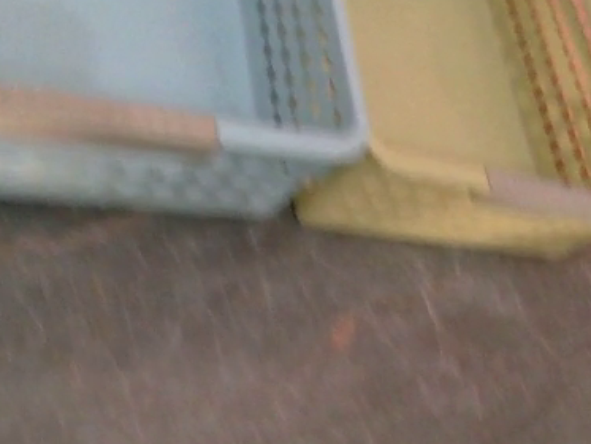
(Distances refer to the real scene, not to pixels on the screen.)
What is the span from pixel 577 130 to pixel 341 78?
21.4 centimetres

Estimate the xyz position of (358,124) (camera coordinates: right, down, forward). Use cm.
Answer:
(2.5, -3.9, 24.9)

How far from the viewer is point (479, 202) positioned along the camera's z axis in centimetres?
28.2

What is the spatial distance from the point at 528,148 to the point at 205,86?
0.236 meters

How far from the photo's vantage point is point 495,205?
0.938 feet

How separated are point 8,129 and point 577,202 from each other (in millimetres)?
247

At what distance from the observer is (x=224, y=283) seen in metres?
0.290

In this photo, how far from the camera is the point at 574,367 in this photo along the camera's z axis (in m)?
0.368

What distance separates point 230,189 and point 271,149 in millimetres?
53

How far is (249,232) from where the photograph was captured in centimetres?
30.8

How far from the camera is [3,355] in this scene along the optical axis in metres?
0.236

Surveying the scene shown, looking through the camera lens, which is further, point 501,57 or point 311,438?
point 501,57

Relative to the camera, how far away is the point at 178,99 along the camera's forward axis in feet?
1.049

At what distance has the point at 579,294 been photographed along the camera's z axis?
0.400 metres

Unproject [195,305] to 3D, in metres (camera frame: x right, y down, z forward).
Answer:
(-0.044, 0.037, 0.278)

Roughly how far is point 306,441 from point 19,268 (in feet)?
0.460

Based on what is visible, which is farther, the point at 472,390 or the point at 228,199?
the point at 472,390

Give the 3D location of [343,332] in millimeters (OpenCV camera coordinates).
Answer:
(24, 55, 306)

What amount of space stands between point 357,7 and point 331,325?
22.4 centimetres

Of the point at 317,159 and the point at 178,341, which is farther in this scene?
the point at 178,341

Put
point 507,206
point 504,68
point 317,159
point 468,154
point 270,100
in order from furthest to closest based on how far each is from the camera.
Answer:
point 504,68 → point 468,154 → point 270,100 → point 507,206 → point 317,159

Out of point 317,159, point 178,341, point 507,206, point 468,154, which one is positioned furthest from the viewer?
point 468,154

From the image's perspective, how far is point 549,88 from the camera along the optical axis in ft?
1.404
